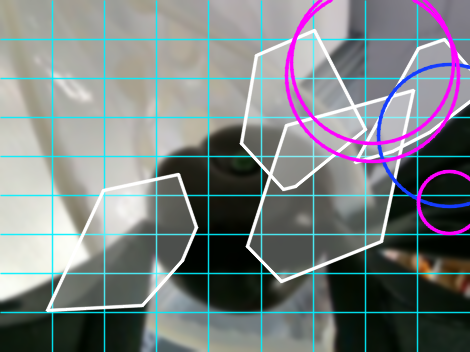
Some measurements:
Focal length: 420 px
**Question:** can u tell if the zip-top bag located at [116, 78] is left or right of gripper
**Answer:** Left.

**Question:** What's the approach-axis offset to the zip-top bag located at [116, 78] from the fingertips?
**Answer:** 7.6 in.

